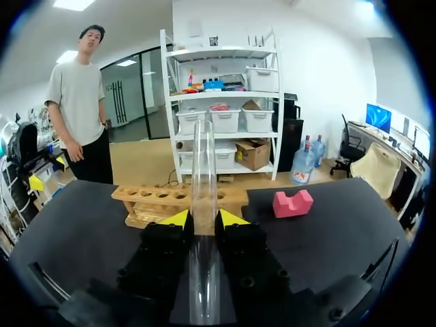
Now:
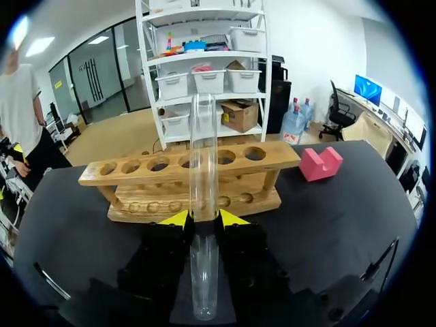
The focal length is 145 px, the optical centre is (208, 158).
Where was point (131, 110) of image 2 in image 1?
[152, 137]
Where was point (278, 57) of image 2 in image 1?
[292, 95]
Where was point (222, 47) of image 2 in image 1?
[238, 86]
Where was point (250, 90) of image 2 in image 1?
[263, 130]
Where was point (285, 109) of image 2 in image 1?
[296, 147]
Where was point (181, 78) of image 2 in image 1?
[199, 115]
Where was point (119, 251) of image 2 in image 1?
[128, 244]
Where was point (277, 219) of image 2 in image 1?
hidden
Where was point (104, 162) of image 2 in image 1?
[129, 187]
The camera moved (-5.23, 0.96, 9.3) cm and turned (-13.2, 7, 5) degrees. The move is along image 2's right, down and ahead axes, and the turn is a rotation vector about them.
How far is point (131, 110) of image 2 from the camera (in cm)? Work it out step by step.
In image 1: (152, 137)
Lens distortion: too large to triangulate
Depth: about 296.5 cm
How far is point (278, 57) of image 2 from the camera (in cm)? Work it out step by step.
In image 1: (292, 95)
Lens distortion: too large to triangulate
Depth: about 127.9 cm
